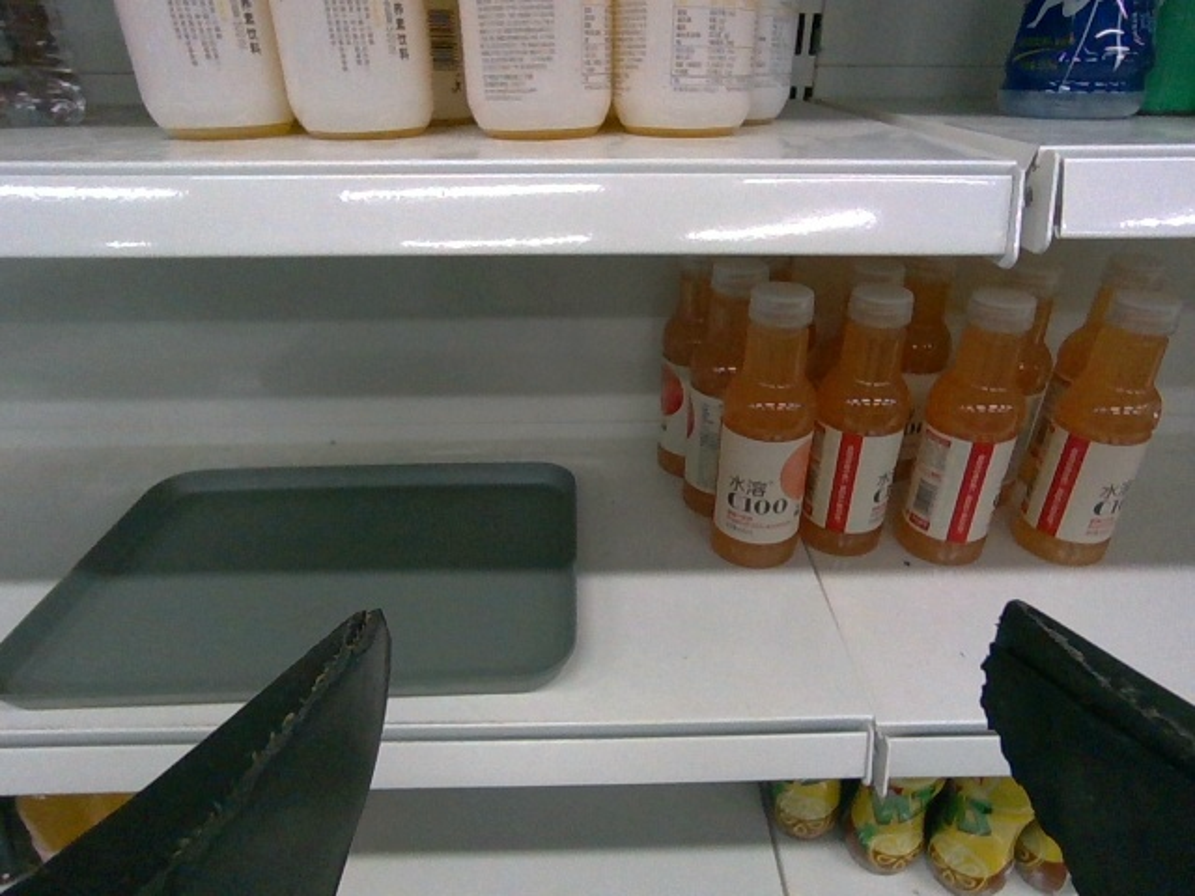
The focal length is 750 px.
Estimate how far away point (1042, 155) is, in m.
0.290
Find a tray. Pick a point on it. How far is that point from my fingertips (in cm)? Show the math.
Where the fingertips would meet: pixel (679, 632), depth ≈ 10.1 cm
Tray: pixel (495, 616), depth ≈ 48.7 cm
Ahead = object depth − fingertip depth = 48.7 − 10.1 = 38.6 cm
Right of the fingertips ≈ -8.6 cm
Down from the fingertips ≈ 7.7 cm
Distance = √(ahead² + right² + down²) = √(38.6² + (-8.6)² + 7.7²) = 40.3 cm
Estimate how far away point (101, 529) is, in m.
0.597
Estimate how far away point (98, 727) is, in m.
0.425
